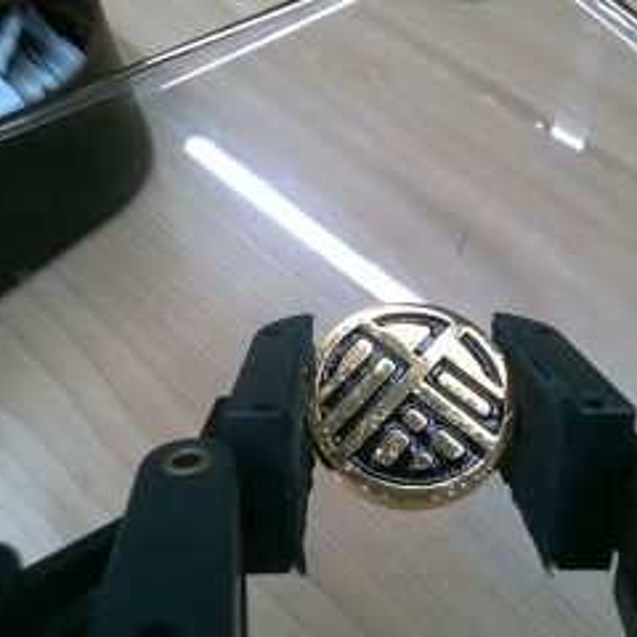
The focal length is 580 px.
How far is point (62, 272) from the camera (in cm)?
21.9
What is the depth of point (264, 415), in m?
0.072
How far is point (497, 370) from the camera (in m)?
0.090
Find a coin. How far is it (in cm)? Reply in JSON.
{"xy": [410, 410], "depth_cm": 8.8}
